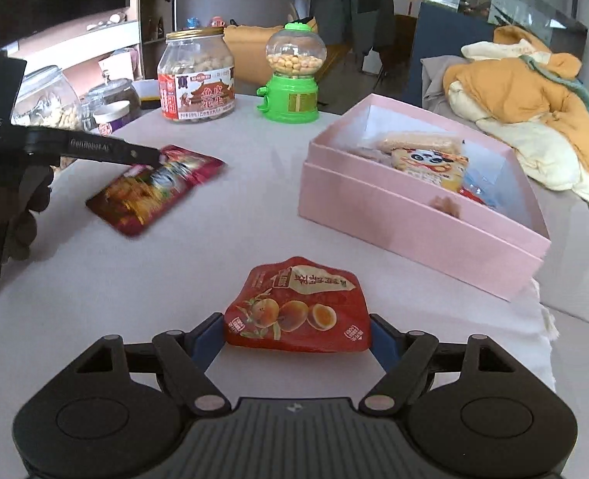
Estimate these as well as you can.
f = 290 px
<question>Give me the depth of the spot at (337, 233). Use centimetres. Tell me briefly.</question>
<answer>About 22.9 cm from the camera.</answer>
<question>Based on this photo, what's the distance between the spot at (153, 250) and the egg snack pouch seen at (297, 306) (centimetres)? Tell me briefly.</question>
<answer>Roughly 13.9 cm.</answer>
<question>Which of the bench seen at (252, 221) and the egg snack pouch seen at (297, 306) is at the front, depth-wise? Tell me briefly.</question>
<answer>The egg snack pouch is the nearer one.</answer>
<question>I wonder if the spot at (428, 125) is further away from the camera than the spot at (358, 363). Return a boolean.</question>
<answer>true</answer>
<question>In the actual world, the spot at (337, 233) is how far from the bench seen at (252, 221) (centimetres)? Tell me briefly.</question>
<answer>roughly 6.9 cm</answer>
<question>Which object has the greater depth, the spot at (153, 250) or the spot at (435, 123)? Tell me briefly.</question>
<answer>the spot at (435, 123)</answer>
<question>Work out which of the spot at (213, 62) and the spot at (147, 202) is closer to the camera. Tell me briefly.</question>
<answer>The spot at (147, 202) is closest.</answer>
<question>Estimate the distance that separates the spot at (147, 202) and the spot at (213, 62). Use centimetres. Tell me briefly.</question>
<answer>~24.1 cm</answer>
